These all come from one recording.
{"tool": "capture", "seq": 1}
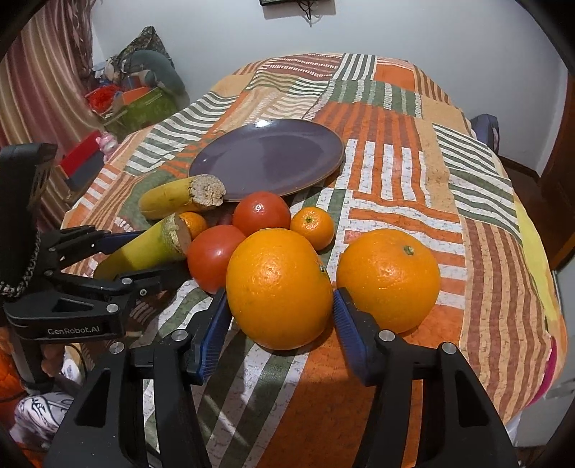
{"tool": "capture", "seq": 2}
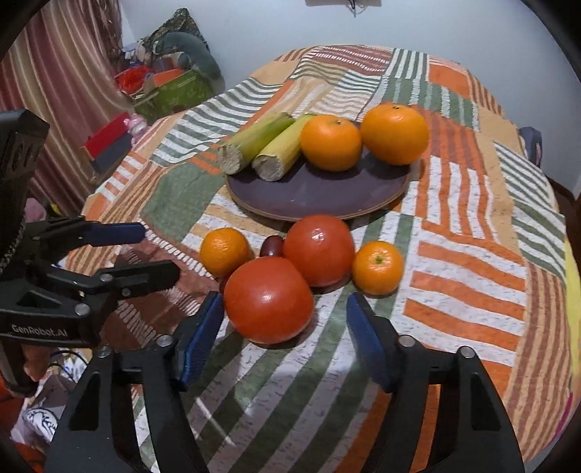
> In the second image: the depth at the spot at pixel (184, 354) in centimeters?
6.7
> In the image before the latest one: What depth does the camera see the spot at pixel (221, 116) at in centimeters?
40.1
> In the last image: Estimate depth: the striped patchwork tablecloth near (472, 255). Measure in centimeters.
12.7
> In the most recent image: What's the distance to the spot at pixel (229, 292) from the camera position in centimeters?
11.2
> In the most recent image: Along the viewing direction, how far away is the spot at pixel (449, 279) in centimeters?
12.3
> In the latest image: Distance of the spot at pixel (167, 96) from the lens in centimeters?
105.4
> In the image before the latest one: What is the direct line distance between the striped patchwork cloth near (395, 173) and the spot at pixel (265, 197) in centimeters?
15.3
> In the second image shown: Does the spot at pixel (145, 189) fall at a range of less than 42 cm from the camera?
yep
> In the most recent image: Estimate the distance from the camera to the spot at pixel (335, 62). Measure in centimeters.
38.9
